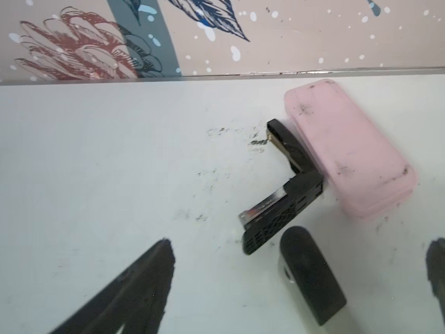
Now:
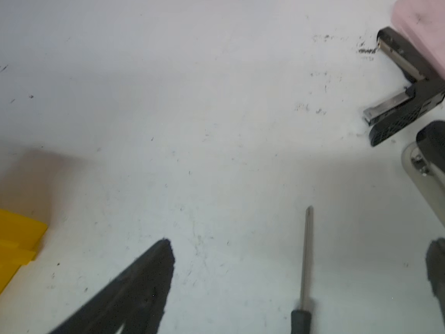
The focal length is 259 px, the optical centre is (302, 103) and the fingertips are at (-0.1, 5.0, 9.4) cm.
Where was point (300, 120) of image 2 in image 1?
[177, 230]
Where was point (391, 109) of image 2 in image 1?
[264, 211]
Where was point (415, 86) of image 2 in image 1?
[290, 181]
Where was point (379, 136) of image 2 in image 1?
[252, 243]
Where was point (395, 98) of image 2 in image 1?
[270, 198]
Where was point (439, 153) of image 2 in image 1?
[289, 265]
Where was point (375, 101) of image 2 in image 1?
[257, 200]
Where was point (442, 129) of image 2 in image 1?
[295, 237]
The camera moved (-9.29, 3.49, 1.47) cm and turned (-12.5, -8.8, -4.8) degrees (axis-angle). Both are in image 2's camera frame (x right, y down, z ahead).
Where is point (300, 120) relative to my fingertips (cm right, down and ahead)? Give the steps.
In image 1: (177, 230)
Lens distortion: small
With the camera's turn undone = (177, 230) rotated by (12.5, 8.8, 4.8) degrees = (223, 153)
Parallax in x = 223 - 300 = -77 px
Pixels from centre = 223 - 302 = -79 px
Depth = (focal length * move right - pixels from centre * move ahead) / parallax = (259 * (-9.29) - (-79) * 1.47) / (-77) = (-2406.11 - (-116.13)) / (-77) = -2289.98 / (-77) = 29.7 cm
Right of the camera ≈ -0.2 cm
Down from the camera ≈ 1.8 cm
Offset = (right, down, depth) - fingertips = (-0.2, 1.8, 29.7) - (-0.1, 5.0, 9.4) = (-0.1, -3.2, 20.3) cm
Between the fingers? no
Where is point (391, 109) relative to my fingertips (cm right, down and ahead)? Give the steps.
In image 1: (264, 211)
Lens distortion: small
With the camera's turn undone = (264, 211) rotated by (12.5, 8.8, 4.8) degrees = (299, 147)
Parallax in x = 299 - 391 = -92 px
Pixels from centre = 299 - 302 = -3 px
Depth = (focal length * move right - pixels from centre * move ahead) / parallax = (259 * (-9.29) - (-3) * 1.47) / (-92) = (-2406.11 - (-4.41)) / (-92) = -2401.7 / (-92) = 26.1 cm
Right of the camera = (x - centre x) * depth / focal length = (391 - 302) * 26.1 / 259 = 9.0 cm
Down from the camera = (y - centre y) * depth / focal length = (109 - 103) * 26.1 / 259 = 0.6 cm
Offset = (right, down, depth) - fingertips = (9.0, 0.6, 26.1) - (-0.1, 5.0, 9.4) = (9.1, -4.4, 16.7) cm
Between the fingers? no
